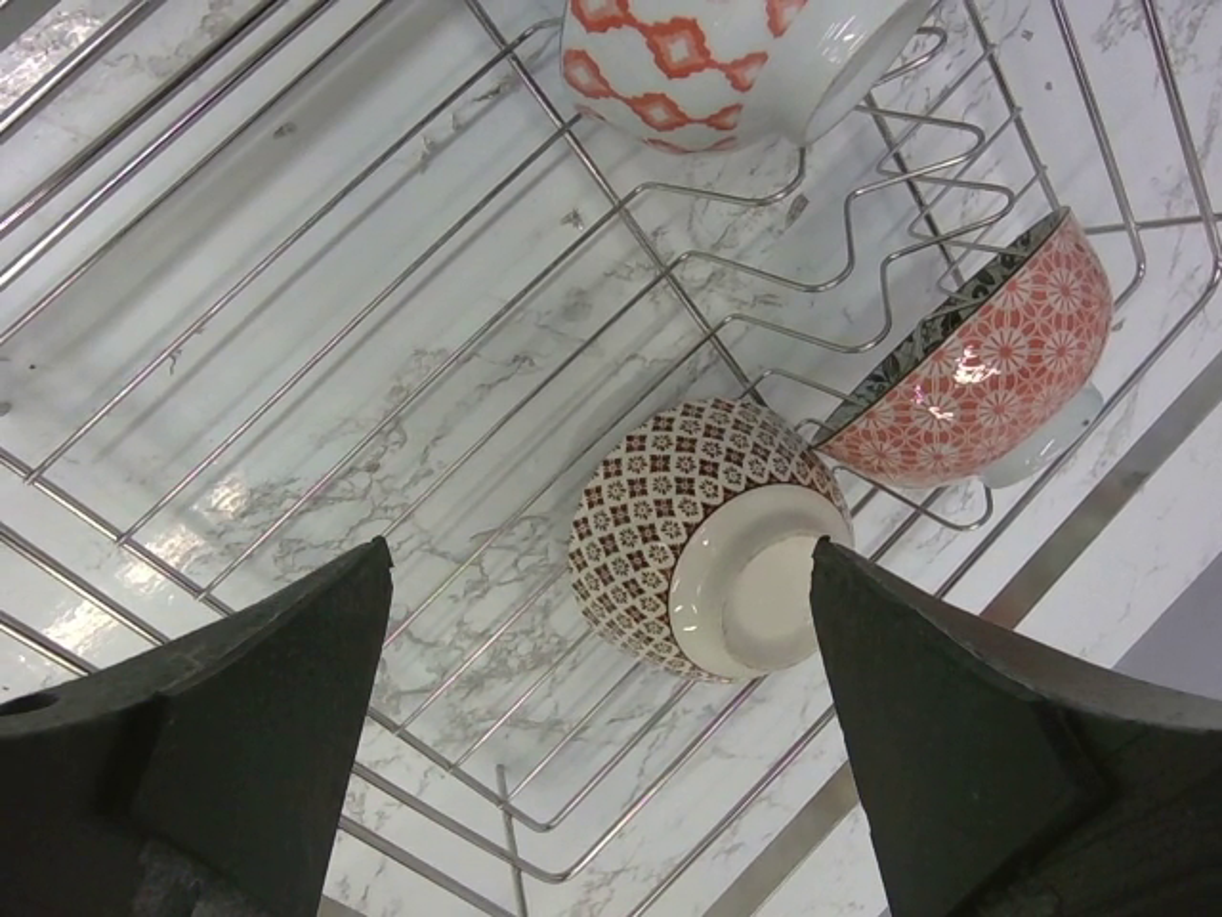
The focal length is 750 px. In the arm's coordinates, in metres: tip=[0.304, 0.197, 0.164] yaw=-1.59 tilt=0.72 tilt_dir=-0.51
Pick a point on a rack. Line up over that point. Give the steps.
Rack: pixel (58, 253)
Going straight down, the gripper lands at: (450, 425)
Offset right in the image ≈ -0.116 m
Offset up in the image ≈ 0.064 m
Image right, in the arm's axes = (cos(yaw), sin(yaw)) = (cos(-1.59), sin(-1.59)) = (-0.019, -1.000)
Image up, in the arm's axes = (-sin(yaw), cos(yaw)) = (1.000, -0.019)
Move = offset right × image right + offset up × image up = -0.116 × (-0.019, -1.000) + 0.064 × (1.000, -0.019) = (0.066, 0.115) m
Goal = tip + move = (0.304, 0.197) + (0.066, 0.115) = (0.370, 0.312) m
Length of the move = √(0.066² + 0.115²) = 0.133 m
Lined up before moving (within 0.02 m)? 0.133 ≥ 0.02, so no
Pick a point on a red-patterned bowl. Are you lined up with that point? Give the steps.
Red-patterned bowl: pixel (995, 396)
Going straight down, the gripper lands at: (450, 425)
Offset right in the image ≈ 0.139 m
Offset up in the image ≈ 0.020 m
Image right, in the arm's axes = (cos(yaw), sin(yaw)) = (cos(-1.59), sin(-1.59)) = (-0.019, -1.000)
Image up, in the arm's axes = (-sin(yaw), cos(yaw)) = (1.000, -0.019)
Move = offset right × image right + offset up × image up = 0.139 × (-0.019, -1.000) + 0.020 × (1.000, -0.019) = (0.017, -0.139) m
Goal = tip + move = (0.304, 0.197) + (0.017, -0.139) = (0.321, 0.058) m
Length of the move = √(0.017² + (-0.139)²) = 0.140 m
Lined up (within 0.02 m)? 0.140 ≥ 0.02, so no
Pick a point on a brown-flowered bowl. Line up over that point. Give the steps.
Brown-flowered bowl: pixel (707, 511)
Going straight down, the gripper lands at: (450, 425)
Offset right in the image ≈ 0.069 m
Offset up in the image ≈ -0.022 m
Image right, in the arm's axes = (cos(yaw), sin(yaw)) = (cos(-1.59), sin(-1.59)) = (-0.019, -1.000)
Image up, in the arm's axes = (-sin(yaw), cos(yaw)) = (1.000, -0.019)
Move = offset right × image right + offset up × image up = 0.069 × (-0.019, -1.000) + (-0.022) × (1.000, -0.019) = (-0.023, -0.069) m
Goal = tip + move = (0.304, 0.197) + (-0.023, -0.069) = (0.281, 0.128) m
Length of the move = √((-0.023)² + (-0.069)²) = 0.073 m
Lined up before moving (within 0.02 m)? 0.073 ≥ 0.02, so no
